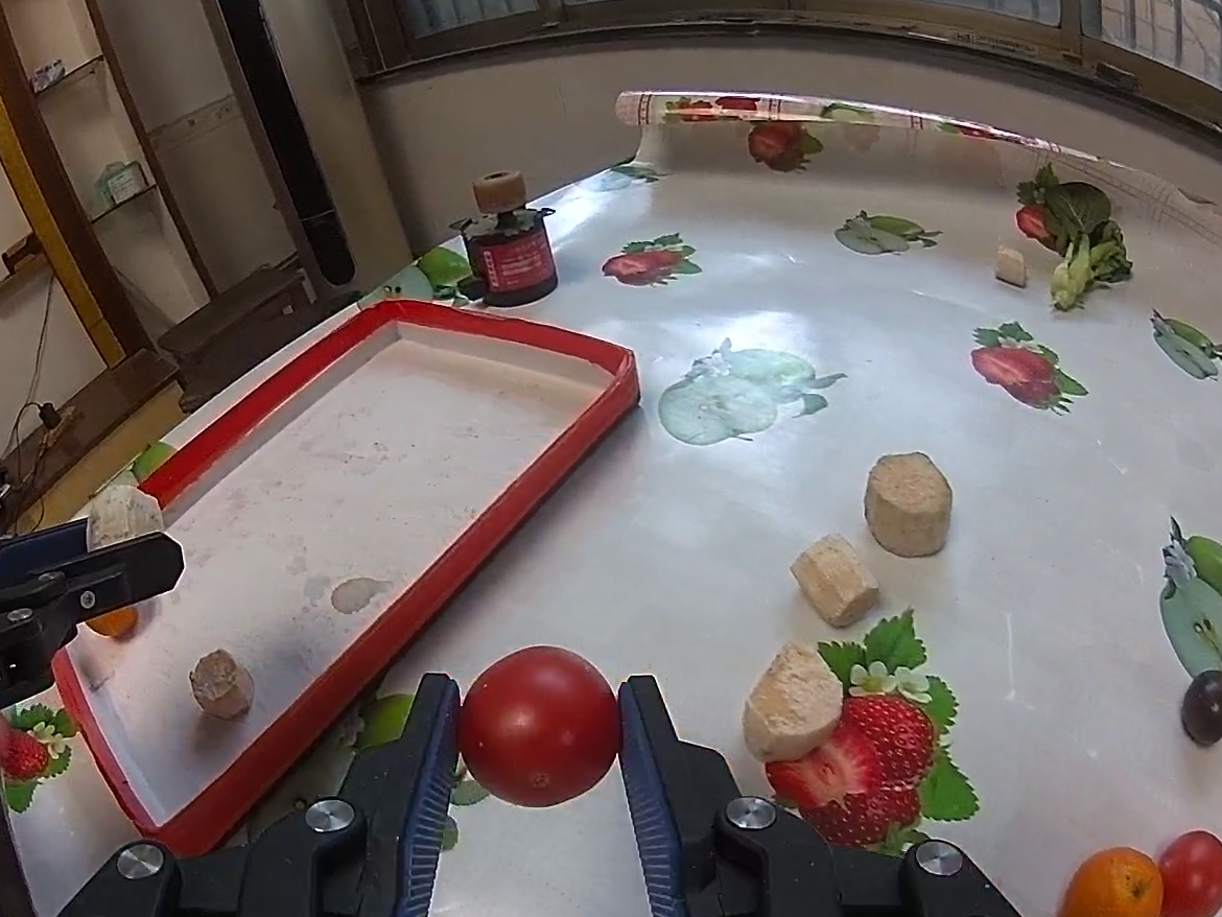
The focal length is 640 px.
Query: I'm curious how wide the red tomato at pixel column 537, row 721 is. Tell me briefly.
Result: Looks like 3.1 cm.
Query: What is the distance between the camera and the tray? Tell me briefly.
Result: I'd estimate 31.3 cm.
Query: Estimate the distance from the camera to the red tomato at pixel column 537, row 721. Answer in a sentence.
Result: The red tomato at pixel column 537, row 721 sits about 11.2 cm away.
